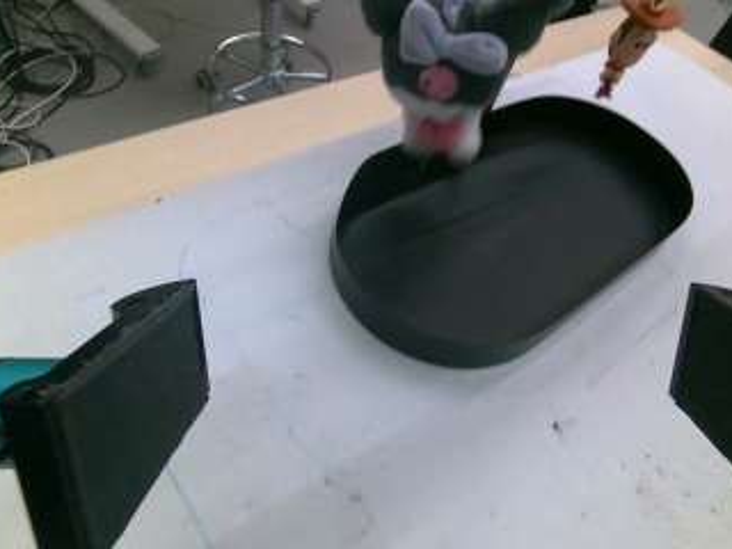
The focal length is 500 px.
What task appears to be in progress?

The gripper appears to be engaged in a task of placing objects into or removing them from a tray, though the exact step is unclear.

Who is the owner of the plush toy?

The photo cannot tell that.

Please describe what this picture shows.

A gripper's two black jaws are above a marked white surface with a black oval tray, a dark plush toy with a lavender bow, and a small figure with an orange-brown hat, while cables and the base of a stool are visible on the floor behind.

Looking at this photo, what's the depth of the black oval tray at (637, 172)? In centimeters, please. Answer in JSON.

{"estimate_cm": 39.8}

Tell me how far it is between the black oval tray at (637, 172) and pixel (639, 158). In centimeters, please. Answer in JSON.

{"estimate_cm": 1.2}

